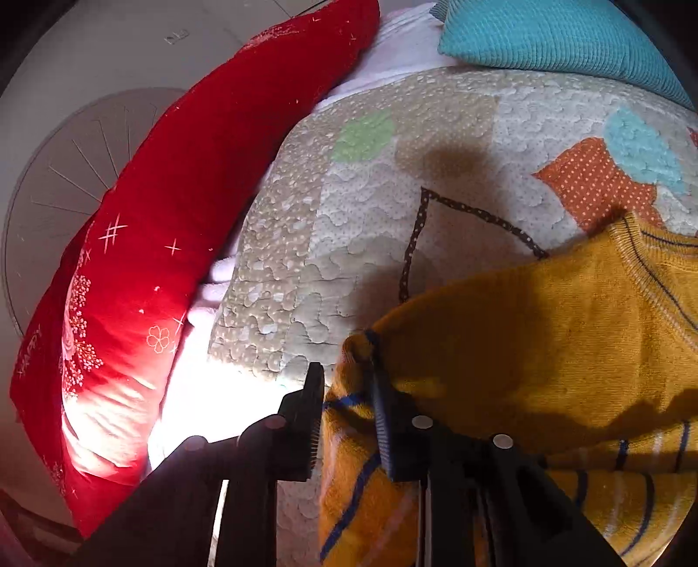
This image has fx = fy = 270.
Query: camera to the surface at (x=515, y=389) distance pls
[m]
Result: 0.097 m
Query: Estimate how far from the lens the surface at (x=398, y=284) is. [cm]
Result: 16.0 cm
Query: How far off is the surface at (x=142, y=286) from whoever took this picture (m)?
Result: 0.212 m
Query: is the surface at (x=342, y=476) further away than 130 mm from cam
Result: No
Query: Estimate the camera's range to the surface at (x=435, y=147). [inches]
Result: 6.8 in
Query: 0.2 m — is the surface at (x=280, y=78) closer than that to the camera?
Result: No
